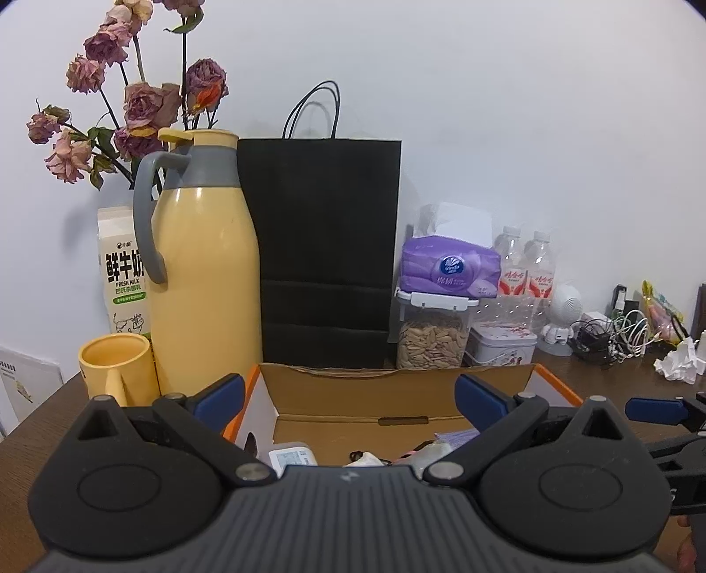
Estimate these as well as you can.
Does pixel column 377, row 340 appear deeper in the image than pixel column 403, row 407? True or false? true
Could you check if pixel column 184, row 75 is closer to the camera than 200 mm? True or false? false
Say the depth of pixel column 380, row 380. 342 mm
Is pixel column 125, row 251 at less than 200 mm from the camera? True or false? false
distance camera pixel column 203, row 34 432 mm
